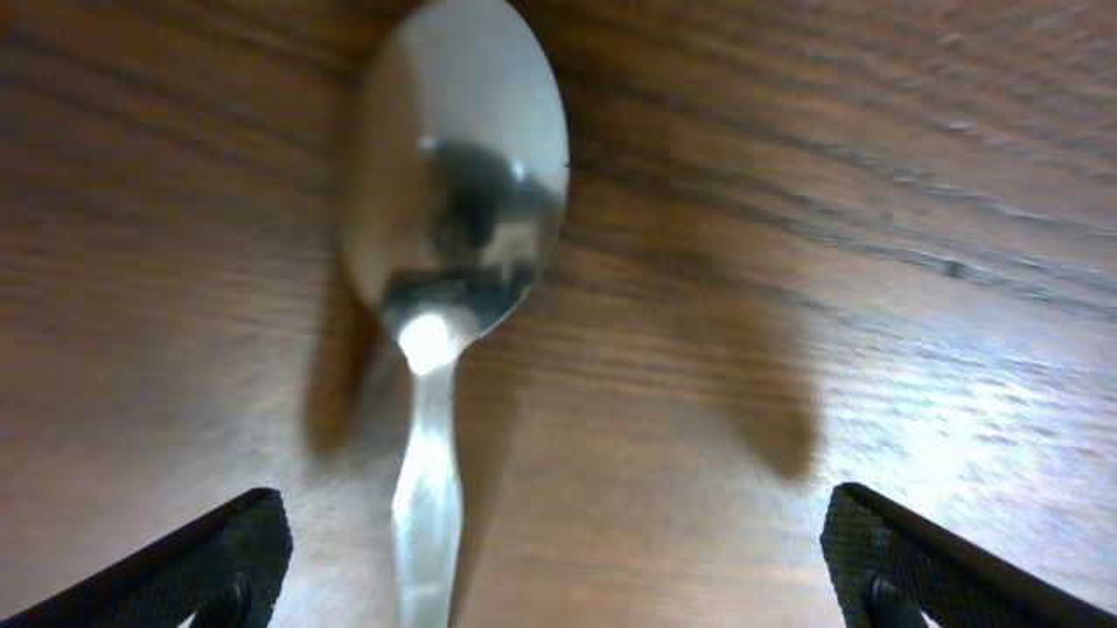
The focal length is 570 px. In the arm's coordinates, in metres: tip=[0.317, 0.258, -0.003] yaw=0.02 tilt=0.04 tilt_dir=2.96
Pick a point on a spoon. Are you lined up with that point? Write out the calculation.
Spoon: at (456, 208)
Going straight down, the gripper lands at: (557, 483)
Gap right in the picture ≈ -0.013 m
Gap up in the picture ≈ 0.053 m
Picture right, in the arm's axes = (cos(yaw), sin(yaw)) = (cos(0.02), sin(0.02)) = (1.000, 0.020)
Picture up, in the arm's axes = (-sin(yaw), cos(yaw)) = (-0.020, 1.000)
Move = gap right * picture right + gap up * picture up = -0.013 * (1.000, 0.020) + 0.053 * (-0.020, 1.000) = (-0.014, 0.053) m
Goal = tip + move = (0.317, 0.258) + (-0.014, 0.053) = (0.303, 0.311) m
Length of the move = sqrt((-0.014)^2 + 0.053^2) = 0.055 m
Lined up (within 0.02 m)? 0.055 >= 0.02, so no
